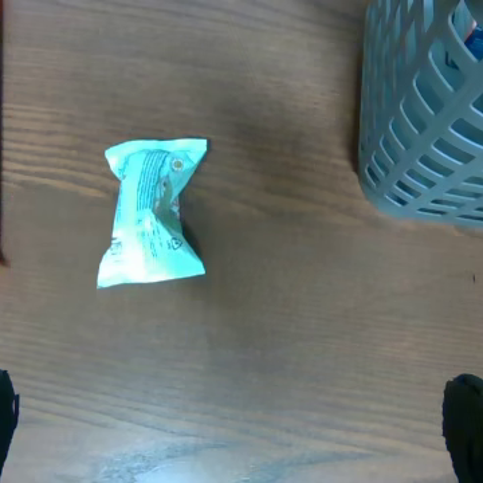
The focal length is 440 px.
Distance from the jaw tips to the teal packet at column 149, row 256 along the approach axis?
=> 21.2 centimetres
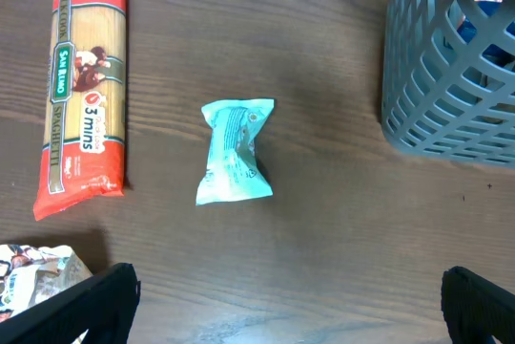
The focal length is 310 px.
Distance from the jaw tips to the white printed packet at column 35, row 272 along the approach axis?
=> 14.7 centimetres
